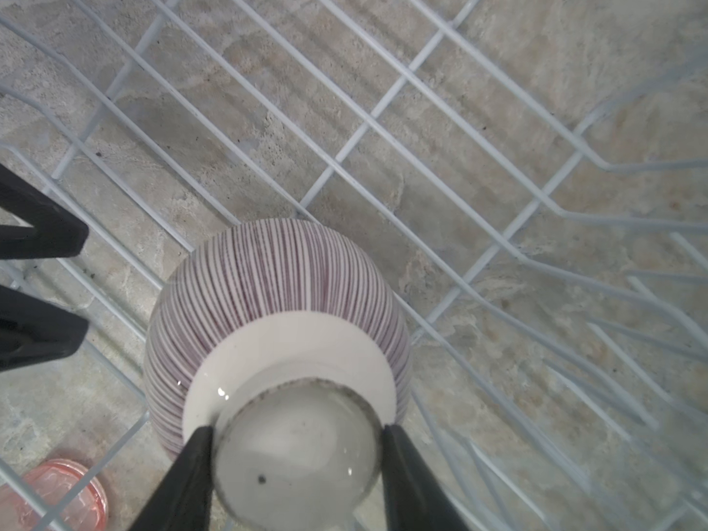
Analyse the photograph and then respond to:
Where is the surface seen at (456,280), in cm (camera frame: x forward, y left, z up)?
(19.2, -5.4, -0.8)

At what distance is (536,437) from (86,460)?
0.887 ft

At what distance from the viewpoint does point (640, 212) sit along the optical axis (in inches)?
7.77

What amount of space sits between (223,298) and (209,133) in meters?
0.118

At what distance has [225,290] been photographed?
0.322 feet

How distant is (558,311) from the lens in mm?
199

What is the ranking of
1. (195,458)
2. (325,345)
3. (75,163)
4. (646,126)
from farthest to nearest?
(646,126)
(75,163)
(325,345)
(195,458)

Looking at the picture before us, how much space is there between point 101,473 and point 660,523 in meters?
0.325

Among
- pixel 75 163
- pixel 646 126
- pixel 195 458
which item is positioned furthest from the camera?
pixel 646 126

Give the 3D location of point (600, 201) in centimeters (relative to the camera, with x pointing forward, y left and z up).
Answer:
(19.5, -12.5, 3.1)

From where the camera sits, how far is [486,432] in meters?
0.202

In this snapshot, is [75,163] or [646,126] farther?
[646,126]

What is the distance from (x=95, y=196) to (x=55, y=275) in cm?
5.4

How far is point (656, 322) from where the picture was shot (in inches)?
8.02

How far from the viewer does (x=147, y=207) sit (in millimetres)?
164

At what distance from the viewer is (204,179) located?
0.575 feet

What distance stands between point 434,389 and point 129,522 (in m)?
0.207

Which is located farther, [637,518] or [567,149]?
[637,518]

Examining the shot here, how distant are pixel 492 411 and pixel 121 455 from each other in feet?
0.737

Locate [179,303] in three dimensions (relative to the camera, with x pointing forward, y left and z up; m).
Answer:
(0.101, 0.058, -0.012)

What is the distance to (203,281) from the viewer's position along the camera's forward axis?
101mm

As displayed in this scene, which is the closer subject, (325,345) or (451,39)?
(325,345)

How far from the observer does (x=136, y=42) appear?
0.541ft
